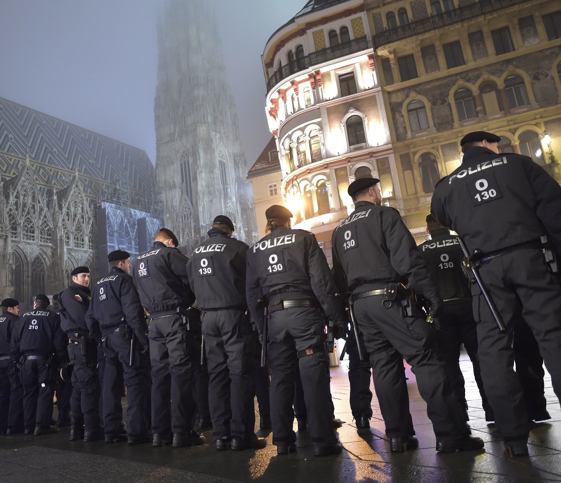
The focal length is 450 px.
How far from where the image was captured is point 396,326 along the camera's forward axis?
3.51m

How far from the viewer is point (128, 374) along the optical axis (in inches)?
203

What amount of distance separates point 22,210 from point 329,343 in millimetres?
40461

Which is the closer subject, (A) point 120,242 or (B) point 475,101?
(B) point 475,101

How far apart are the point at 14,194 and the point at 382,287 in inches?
1612

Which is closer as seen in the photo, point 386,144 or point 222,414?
point 222,414

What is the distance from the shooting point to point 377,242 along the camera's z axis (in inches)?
148

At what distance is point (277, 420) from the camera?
3.81 m

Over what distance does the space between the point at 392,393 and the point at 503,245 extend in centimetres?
142

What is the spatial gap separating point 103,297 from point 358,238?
3352 mm

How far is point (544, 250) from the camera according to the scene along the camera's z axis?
9.80 ft

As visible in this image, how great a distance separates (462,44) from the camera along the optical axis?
1959 centimetres

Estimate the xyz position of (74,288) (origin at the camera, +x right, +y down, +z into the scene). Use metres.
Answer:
(-2.91, 0.67, 6.34)

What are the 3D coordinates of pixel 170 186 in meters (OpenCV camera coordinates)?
(-13.22, -6.60, 54.00)

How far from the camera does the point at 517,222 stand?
3053 millimetres

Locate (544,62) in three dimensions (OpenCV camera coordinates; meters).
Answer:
(10.82, -7.34, 18.41)

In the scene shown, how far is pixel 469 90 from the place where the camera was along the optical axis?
63.5 ft

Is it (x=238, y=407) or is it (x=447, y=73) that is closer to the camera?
(x=238, y=407)

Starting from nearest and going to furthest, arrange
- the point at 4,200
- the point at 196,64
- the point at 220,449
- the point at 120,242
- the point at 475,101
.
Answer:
the point at 220,449
the point at 475,101
the point at 4,200
the point at 120,242
the point at 196,64

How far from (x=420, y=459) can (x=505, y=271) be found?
1.41 metres

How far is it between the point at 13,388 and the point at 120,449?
3942 millimetres

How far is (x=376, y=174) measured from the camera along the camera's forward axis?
20031mm

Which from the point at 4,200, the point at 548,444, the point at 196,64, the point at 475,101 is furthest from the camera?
the point at 196,64
